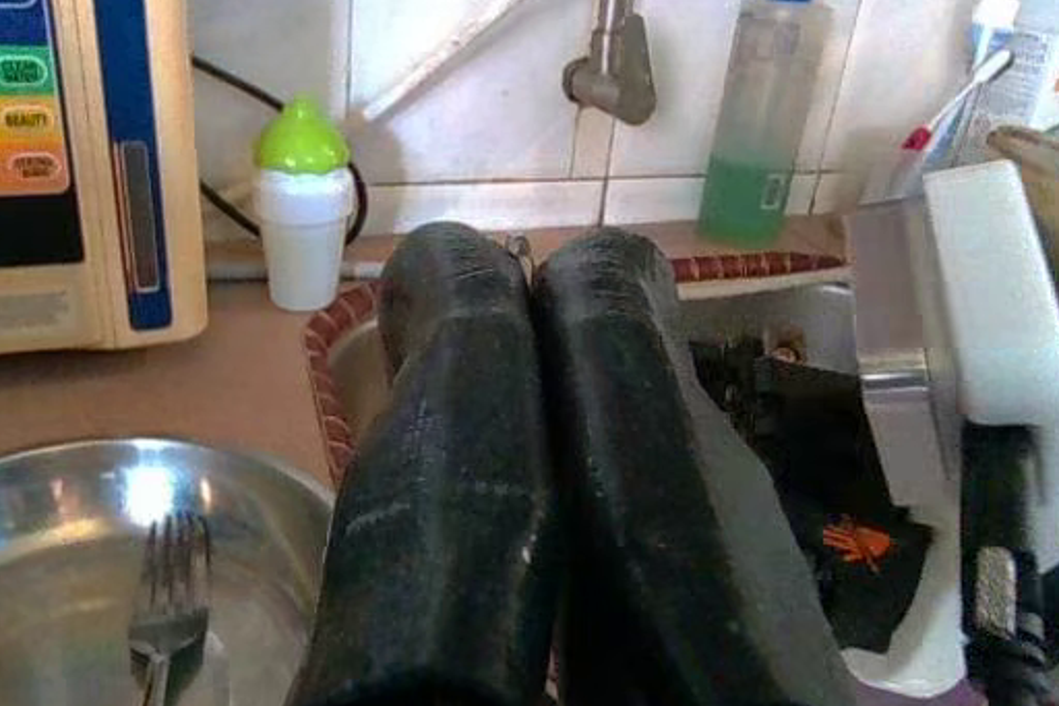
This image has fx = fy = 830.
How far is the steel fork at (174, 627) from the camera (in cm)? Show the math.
Actual size ≈ 2.4 cm
Edges: (131, 627), (207, 627)
Size in the image = 207 - 131 = 76 px
Distance from the camera = focal length · actual size / size in the image = 830 · 2.4 / 76 = 26.2 cm
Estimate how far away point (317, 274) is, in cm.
44.8
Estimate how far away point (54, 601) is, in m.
0.264
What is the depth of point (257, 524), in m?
0.280
